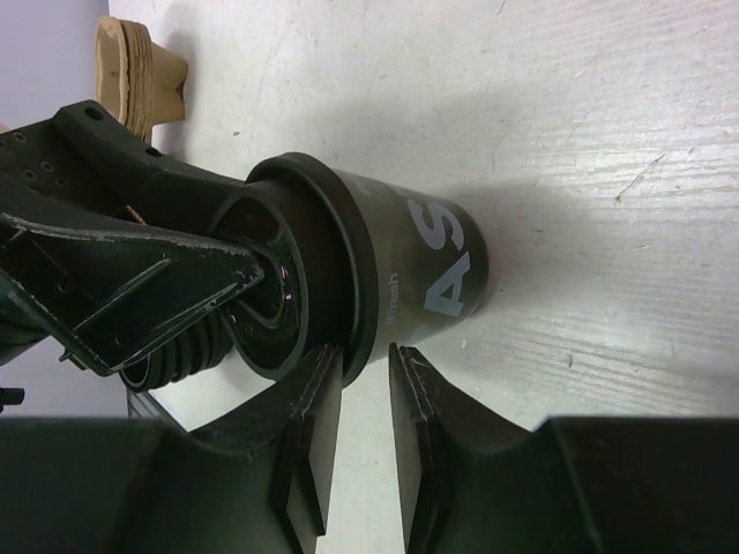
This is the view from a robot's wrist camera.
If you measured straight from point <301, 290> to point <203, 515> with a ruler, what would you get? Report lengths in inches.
The distance is about 4.0 inches.
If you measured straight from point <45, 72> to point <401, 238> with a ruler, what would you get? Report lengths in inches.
The distance is about 28.5 inches.
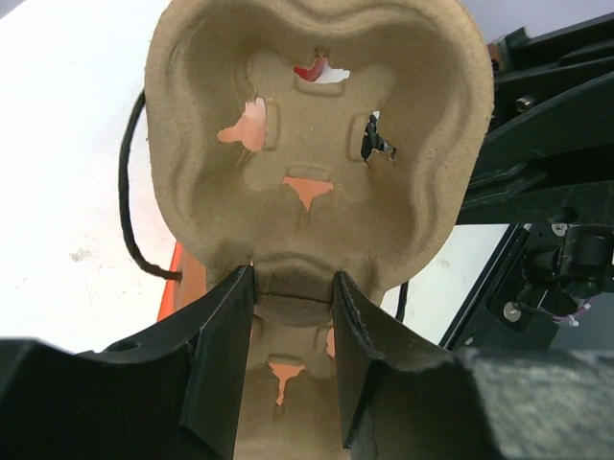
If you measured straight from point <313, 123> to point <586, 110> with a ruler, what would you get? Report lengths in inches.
The distance is about 3.6 inches.
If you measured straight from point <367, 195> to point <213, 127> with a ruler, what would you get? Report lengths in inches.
The distance is about 2.6 inches.
